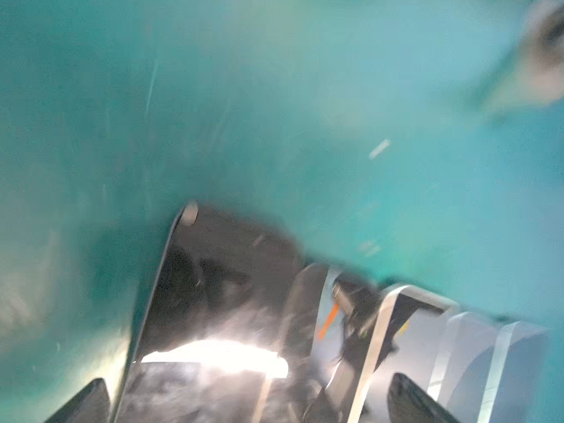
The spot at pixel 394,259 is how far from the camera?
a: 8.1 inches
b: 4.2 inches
a
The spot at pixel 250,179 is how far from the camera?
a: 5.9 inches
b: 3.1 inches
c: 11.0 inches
a
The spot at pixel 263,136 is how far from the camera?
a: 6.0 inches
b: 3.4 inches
a
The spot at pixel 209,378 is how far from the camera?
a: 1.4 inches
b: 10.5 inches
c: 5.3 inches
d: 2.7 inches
c
